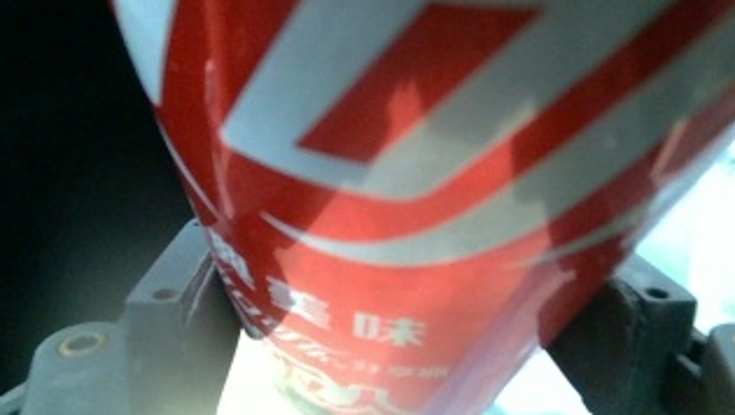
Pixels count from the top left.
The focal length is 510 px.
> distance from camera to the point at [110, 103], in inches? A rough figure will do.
I'd say 37 inches.
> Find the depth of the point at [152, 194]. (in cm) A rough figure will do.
Around 105 centimetres.
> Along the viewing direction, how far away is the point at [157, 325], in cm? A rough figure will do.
It's 7 centimetres away.
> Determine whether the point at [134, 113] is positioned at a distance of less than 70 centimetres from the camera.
no
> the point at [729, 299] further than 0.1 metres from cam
yes
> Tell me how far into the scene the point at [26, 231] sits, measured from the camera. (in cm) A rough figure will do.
I'd estimate 94 centimetres.
